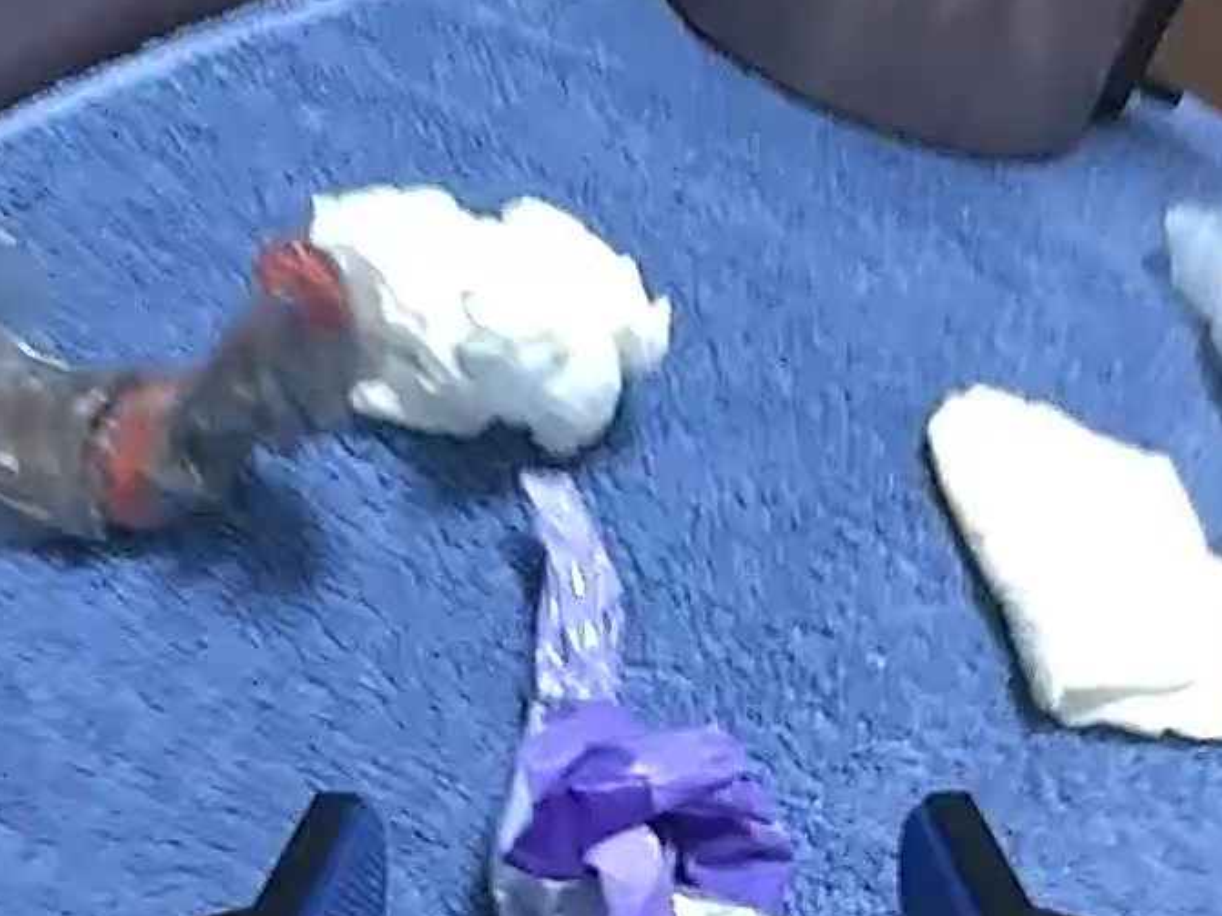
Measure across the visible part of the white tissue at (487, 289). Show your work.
Real size ≈ 3.9 cm
Endpoints: (460, 436), (502, 209)
Size in the image = √((502 - 460)² + (436 - 209)²) = 231 px
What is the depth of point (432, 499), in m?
0.178
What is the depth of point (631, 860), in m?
0.117
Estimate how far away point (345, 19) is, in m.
0.266
